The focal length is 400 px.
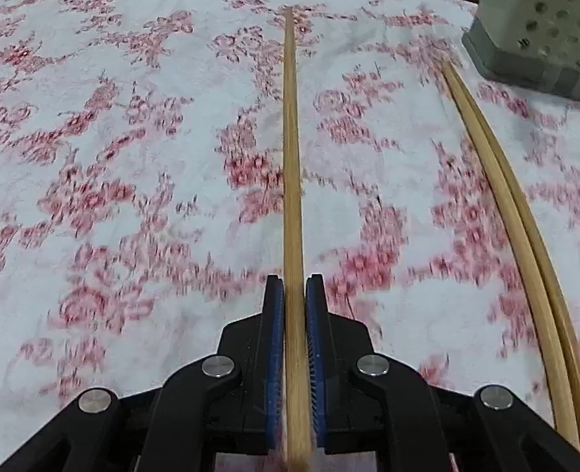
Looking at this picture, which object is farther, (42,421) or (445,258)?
(445,258)

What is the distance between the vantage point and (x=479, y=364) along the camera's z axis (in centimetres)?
12.5

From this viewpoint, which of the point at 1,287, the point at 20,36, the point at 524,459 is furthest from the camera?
the point at 20,36

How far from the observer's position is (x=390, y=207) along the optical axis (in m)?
0.159

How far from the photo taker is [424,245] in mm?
151

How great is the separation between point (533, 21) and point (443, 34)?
0.076m

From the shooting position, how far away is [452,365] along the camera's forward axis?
0.125m

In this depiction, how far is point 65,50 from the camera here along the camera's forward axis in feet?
0.672

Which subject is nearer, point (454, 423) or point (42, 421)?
point (454, 423)

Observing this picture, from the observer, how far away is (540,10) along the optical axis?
176mm

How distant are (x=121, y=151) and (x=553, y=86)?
0.902 ft

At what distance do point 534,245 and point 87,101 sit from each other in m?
0.226

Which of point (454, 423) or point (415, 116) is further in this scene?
point (415, 116)

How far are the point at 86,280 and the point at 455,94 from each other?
0.208 meters

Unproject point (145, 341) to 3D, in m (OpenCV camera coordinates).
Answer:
(-0.047, 0.035, 0.122)

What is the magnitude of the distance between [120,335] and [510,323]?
5.51 inches

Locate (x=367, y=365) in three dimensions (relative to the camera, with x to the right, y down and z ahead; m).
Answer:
(0.016, 0.027, 0.079)

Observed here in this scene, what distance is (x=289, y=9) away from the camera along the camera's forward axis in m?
0.244

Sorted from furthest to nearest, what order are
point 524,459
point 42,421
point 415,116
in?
point 415,116 > point 42,421 > point 524,459

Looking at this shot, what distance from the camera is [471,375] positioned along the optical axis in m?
0.123

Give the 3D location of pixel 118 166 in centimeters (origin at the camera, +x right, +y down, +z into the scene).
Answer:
(-7.4, -2.8, 15.8)

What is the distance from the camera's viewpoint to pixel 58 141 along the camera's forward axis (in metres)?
0.163

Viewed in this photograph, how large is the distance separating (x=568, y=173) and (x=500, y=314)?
0.356 ft
